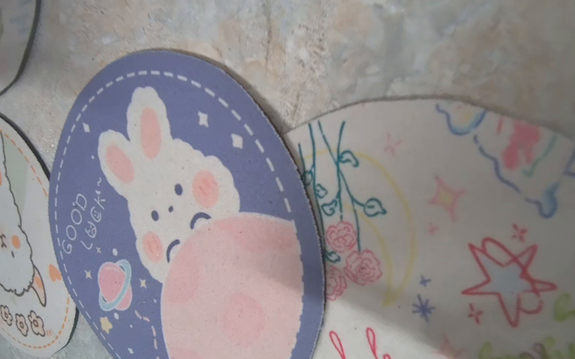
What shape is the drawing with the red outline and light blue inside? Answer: A five-pointed star
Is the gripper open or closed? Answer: The gripper can't be seen in this photo, so I can't tell.
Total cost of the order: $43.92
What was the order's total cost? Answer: $43.92
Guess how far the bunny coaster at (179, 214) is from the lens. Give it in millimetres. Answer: 154 millimetres
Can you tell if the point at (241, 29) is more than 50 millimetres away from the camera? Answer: yes
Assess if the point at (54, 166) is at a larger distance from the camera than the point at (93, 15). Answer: yes
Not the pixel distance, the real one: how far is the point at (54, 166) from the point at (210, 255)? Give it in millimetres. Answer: 124 millimetres
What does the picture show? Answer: Several flat, decorated pieces with cute drawings lie on a mottled grey-beige surface.
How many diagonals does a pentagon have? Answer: A pentagon has five diagonals.
